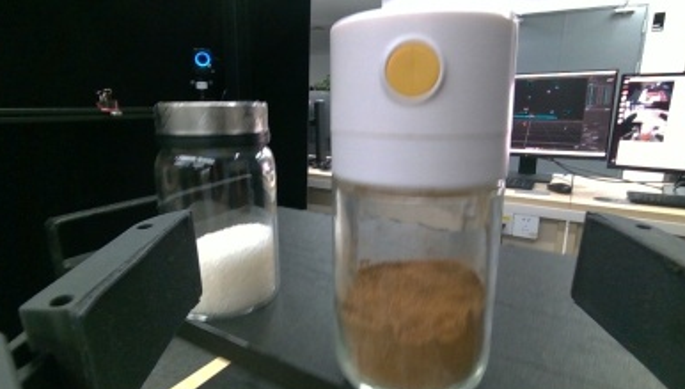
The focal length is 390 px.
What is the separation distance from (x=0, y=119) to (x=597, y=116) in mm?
2017

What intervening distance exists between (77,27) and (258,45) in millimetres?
611

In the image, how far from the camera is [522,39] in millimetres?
3249

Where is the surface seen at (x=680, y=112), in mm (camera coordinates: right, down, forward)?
(1207, -292, 1345)

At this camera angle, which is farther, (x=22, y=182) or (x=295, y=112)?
(x=295, y=112)

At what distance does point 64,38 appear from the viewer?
1.143 m

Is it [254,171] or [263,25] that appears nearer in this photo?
[254,171]

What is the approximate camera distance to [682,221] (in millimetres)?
1152

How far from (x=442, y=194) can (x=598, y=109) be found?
5.884 ft

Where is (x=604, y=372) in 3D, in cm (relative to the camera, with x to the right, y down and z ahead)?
(11.0, 7.5, 15.8)

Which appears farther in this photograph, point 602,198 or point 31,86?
point 602,198

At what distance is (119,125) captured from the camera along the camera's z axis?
4.267 feet

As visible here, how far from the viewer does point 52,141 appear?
1.144 meters

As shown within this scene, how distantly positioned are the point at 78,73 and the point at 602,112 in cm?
189.2

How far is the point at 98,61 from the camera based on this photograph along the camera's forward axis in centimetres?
122.7

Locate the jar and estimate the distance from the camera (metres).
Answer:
[416,253], 0.120 metres

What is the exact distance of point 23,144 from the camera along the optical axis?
3.568 ft

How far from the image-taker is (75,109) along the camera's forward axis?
117.4 cm
